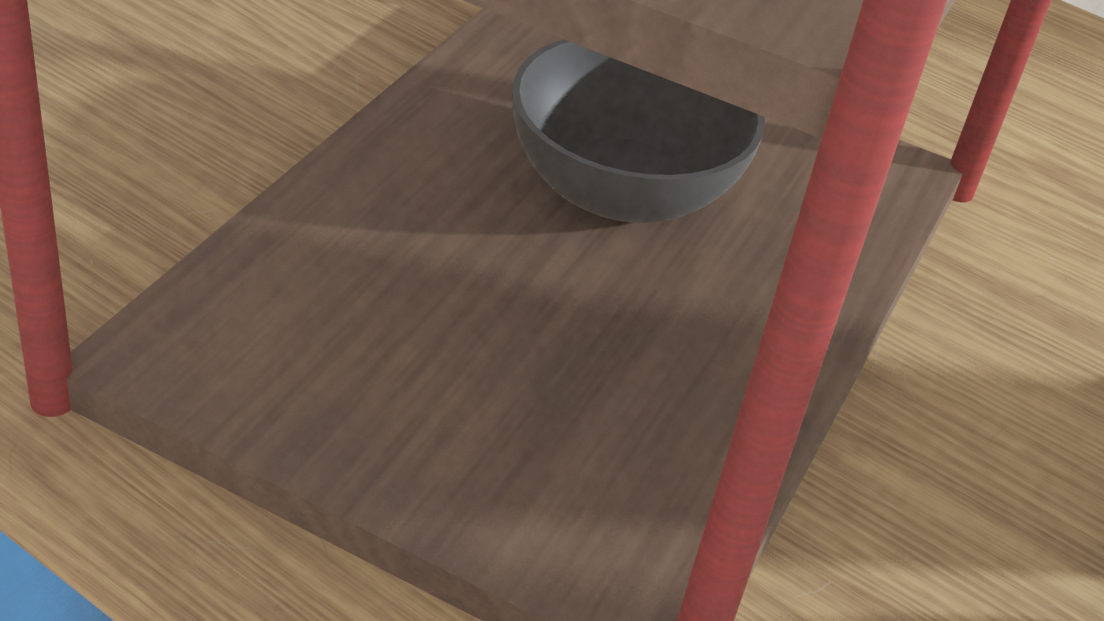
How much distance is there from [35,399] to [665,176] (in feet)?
0.82

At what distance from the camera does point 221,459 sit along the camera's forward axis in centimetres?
51.0

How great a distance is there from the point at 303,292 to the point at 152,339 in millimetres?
61

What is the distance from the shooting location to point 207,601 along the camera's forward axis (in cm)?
48.4

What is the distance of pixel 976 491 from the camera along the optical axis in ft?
1.85

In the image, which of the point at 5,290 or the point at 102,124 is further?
the point at 102,124

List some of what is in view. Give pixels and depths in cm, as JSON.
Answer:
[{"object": "bowl", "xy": [628, 135], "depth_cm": 67.3}]

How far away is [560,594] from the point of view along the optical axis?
19.08 inches

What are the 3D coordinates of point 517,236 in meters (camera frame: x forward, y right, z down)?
(0.619, -0.014, -0.031)

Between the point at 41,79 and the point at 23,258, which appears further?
the point at 41,79

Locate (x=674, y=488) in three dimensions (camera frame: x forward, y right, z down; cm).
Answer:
(52.6, 4.3, 6.3)

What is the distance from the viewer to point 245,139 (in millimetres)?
671

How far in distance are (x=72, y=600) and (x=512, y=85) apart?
81.7 cm

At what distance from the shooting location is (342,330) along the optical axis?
22.20 inches

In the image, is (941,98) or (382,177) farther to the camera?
(941,98)

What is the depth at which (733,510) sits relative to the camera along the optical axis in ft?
1.30

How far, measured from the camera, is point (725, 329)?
1.942 feet

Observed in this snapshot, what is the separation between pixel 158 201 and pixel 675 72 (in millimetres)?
354
